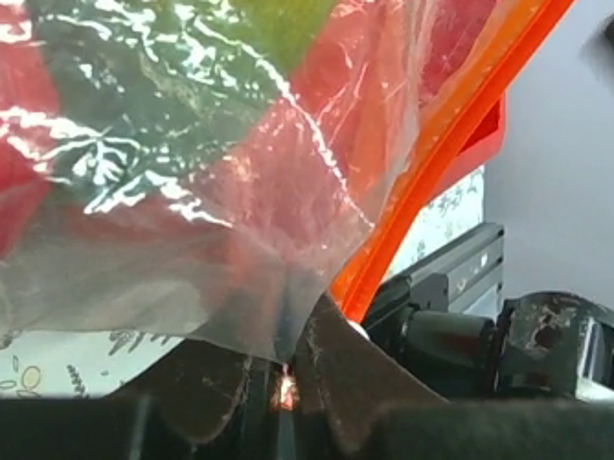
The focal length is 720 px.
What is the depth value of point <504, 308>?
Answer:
about 475 millimeters
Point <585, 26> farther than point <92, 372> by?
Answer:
about 426 millimeters
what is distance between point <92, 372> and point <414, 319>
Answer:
about 290 millimeters
